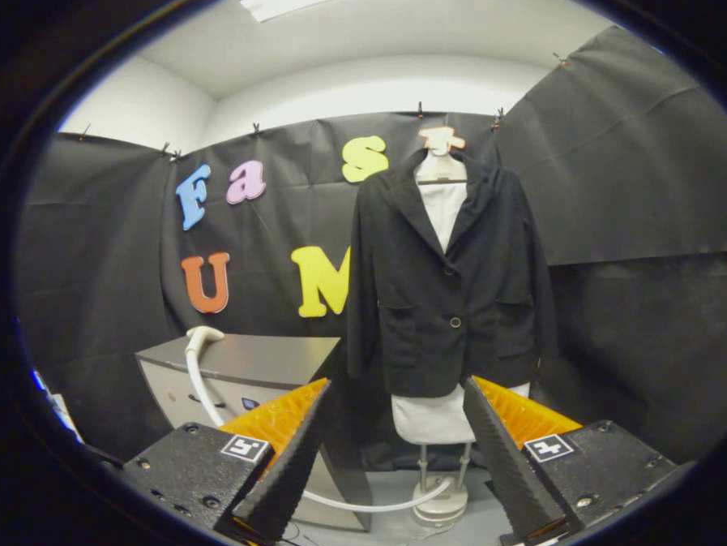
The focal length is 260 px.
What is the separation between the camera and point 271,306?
1055 mm

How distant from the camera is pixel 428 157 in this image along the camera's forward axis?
1.933 ft

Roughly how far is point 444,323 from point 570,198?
1.739 ft

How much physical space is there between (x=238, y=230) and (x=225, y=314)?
1.435ft

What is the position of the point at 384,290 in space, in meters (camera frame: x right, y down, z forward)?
(0.045, 0.044, 0.560)

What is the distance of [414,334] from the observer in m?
0.522

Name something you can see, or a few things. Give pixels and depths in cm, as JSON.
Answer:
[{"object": "white mannequin torso", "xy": [433, 419], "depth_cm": 47.9}, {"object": "black jacket", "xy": [449, 285], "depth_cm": 50.9}, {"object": "grey cabinet", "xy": [246, 366], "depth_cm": 48.8}]

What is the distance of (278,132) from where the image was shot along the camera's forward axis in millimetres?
1047

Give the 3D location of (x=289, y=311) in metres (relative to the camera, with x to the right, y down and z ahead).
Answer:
(-0.309, 0.177, 1.044)

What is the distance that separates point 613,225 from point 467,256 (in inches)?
15.27

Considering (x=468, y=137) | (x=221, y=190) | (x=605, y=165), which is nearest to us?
(x=605, y=165)

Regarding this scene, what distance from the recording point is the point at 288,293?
1039mm

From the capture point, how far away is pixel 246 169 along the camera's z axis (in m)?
1.070

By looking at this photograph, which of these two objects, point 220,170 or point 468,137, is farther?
point 220,170

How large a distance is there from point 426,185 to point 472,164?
5.36 inches

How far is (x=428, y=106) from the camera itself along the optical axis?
99.9 cm

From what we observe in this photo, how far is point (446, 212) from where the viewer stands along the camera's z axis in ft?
1.783

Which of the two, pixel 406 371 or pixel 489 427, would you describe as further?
pixel 406 371
